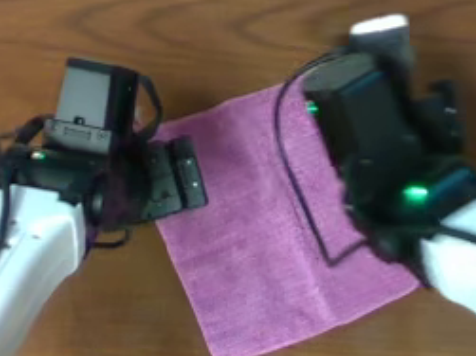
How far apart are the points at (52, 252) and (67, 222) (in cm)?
2.3
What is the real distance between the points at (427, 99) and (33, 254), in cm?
34.6
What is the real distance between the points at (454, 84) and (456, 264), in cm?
23.8
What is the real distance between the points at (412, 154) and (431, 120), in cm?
11.0
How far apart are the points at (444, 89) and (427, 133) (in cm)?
4.0
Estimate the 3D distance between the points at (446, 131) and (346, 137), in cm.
13.7
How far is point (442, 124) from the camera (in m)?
0.715
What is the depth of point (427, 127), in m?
0.719
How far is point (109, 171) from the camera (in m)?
0.629
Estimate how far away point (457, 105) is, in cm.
73.0
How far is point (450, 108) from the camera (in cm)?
72.8
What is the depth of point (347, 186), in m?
0.641
